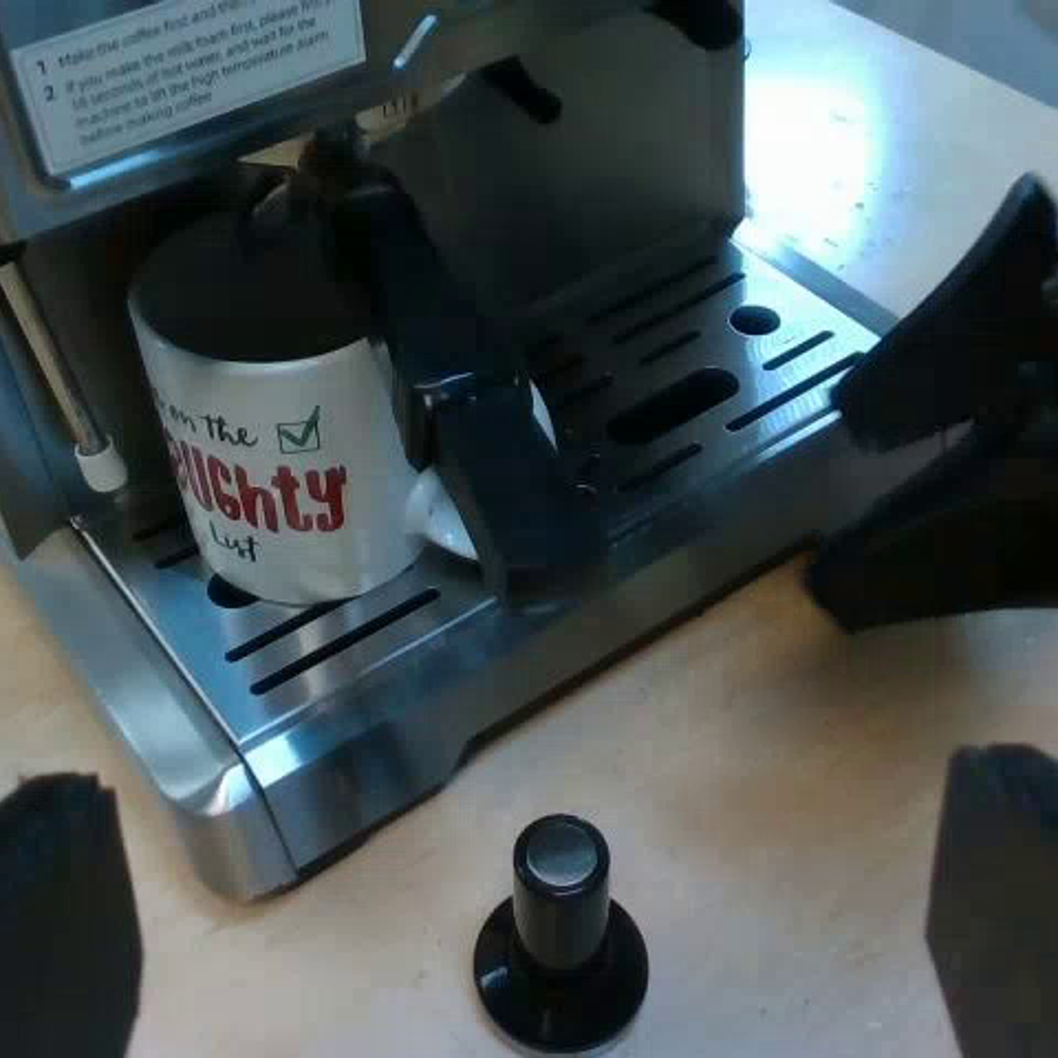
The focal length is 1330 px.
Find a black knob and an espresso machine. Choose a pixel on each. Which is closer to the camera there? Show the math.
Black knob: pixel (560, 935), depth ≈ 34.2 cm
Espresso machine: pixel (190, 89), depth ≈ 25.1 cm
Comparison: 25.1 < 34.2
Closer: espresso machine
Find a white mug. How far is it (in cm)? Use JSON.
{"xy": [261, 452], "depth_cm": 35.9}
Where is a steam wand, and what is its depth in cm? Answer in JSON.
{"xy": [69, 386], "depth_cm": 38.6}
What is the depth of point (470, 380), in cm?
25.9
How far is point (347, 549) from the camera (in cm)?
39.1
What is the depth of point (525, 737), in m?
0.442
